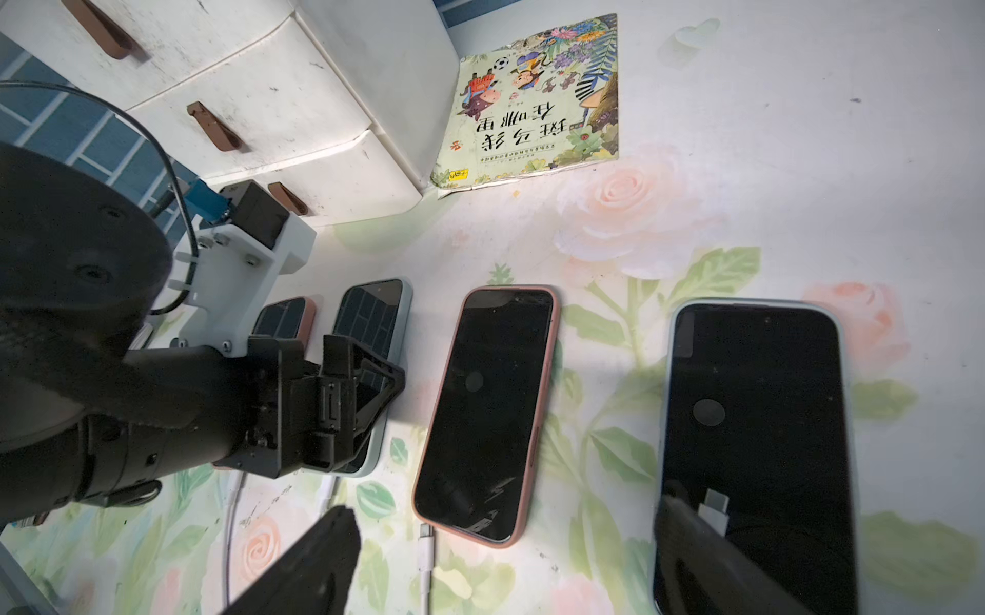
Input: whats the distance gripper tips -> the pink-cased phone at (555,308)
In centimeters, please. Leave out the unit.
Output: 15.4
Input: With respect to the gripper, is the dark phone at (371,302) located on the left or on the right?
Output: left
Input: Looking down the gripper's axis, how far ahead of the tips is the dark phone at (371,302) (centimeters)? Leave out the unit.
Output: 21.1
